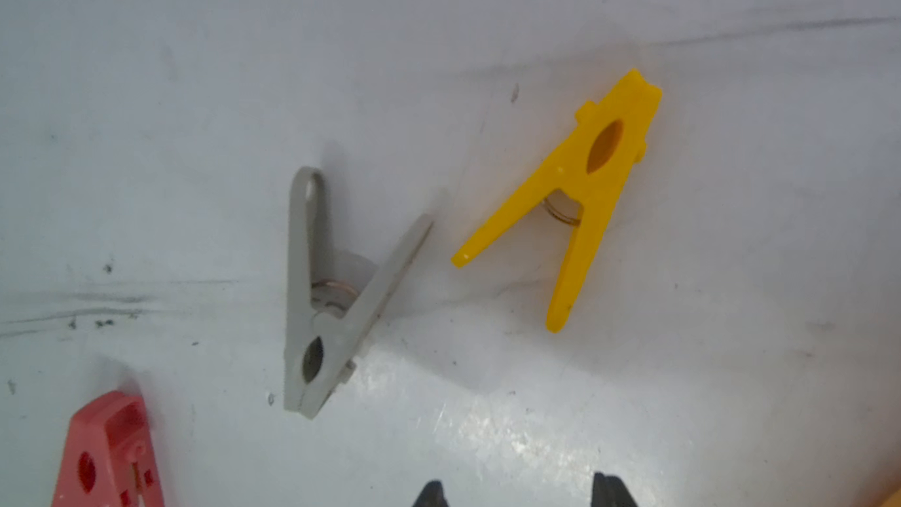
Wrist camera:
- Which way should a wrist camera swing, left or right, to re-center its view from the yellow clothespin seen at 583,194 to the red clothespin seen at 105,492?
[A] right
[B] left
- [B] left
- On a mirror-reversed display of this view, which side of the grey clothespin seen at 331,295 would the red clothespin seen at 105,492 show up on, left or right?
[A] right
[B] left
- [A] right
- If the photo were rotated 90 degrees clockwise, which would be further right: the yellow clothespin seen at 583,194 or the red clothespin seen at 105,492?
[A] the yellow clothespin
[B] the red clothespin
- [A] the yellow clothespin
